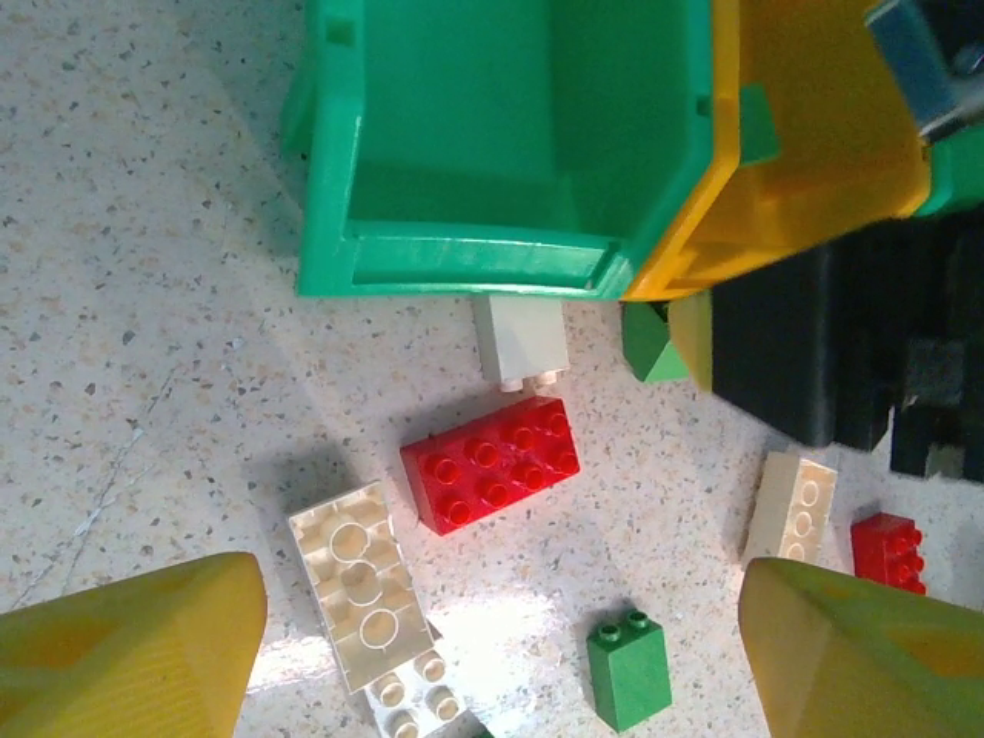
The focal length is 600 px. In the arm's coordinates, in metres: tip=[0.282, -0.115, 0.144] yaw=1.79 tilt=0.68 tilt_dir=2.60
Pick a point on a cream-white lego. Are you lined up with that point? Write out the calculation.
Cream-white lego: pixel (349, 549)
Where the gripper would land if it went straight down: (319, 466)
Gap right in the image: about 0.006 m
Gap up in the image: about -0.025 m
Image right, in the arm's axes = (cos(yaw), sin(yaw)) = (cos(1.79), sin(1.79)) = (-0.217, 0.976)
Image up, in the arm's axes = (-sin(yaw), cos(yaw)) = (-0.976, -0.217)
Move = gap right * image right + gap up * image up = 0.006 * (-0.217, 0.976) + (-0.025) * (-0.976, -0.217) = (0.023, 0.011) m
New position = tip + move = (0.282, -0.115) + (0.023, 0.011) = (0.305, -0.104) m
Distance to move = sqrt(0.023^2 + 0.011^2) = 0.025 m
Lined up (within 0.02 m)? 0.025 >= 0.02, so no
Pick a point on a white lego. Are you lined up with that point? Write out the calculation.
White lego: pixel (794, 495)
Where the gripper would land if it went straight down: (319, 466)
Gap right in the image: about 0.225 m
Gap up in the image: about -0.030 m
Image right, in the arm's axes = (cos(yaw), sin(yaw)) = (cos(1.79), sin(1.79)) = (-0.217, 0.976)
Image up, in the arm's axes = (-sin(yaw), cos(yaw)) = (-0.976, -0.217)
Move = gap right * image right + gap up * image up = 0.225 * (-0.217, 0.976) + (-0.030) * (-0.976, -0.217) = (-0.020, 0.226) m
New position = tip + move = (0.282, -0.115) + (-0.020, 0.226) = (0.262, 0.111) m
Distance to move = sqrt((-0.020)^2 + 0.226^2) = 0.227 m
Lined up (within 0.02 m)? 0.227 >= 0.02, so no
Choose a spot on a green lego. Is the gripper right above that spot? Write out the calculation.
Green lego: pixel (626, 652)
Where the gripper would land if it went straight down: (319, 466)
Gap right in the image: about 0.127 m
Gap up in the image: about -0.089 m
Image right, in the arm's axes = (cos(yaw), sin(yaw)) = (cos(1.79), sin(1.79)) = (-0.217, 0.976)
Image up, in the arm's axes = (-sin(yaw), cos(yaw)) = (-0.976, -0.217)
Move = gap right * image right + gap up * image up = 0.127 * (-0.217, 0.976) + (-0.089) * (-0.976, -0.217) = (0.059, 0.143) m
New position = tip + move = (0.282, -0.115) + (0.059, 0.143) = (0.341, 0.028) m
Distance to move = sqrt(0.059^2 + 0.143^2) = 0.155 m
Lined up (within 0.02 m)? 0.155 >= 0.02, so no
